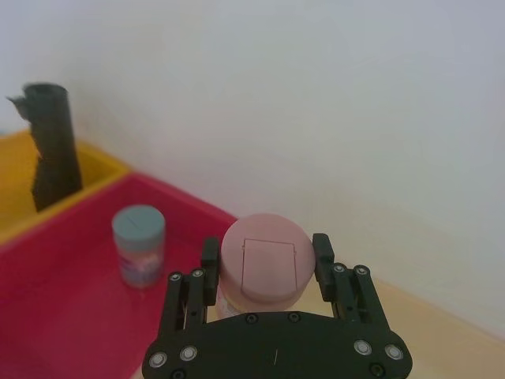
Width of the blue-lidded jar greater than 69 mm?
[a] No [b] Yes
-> a
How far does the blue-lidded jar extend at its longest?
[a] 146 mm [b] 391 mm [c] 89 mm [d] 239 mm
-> c
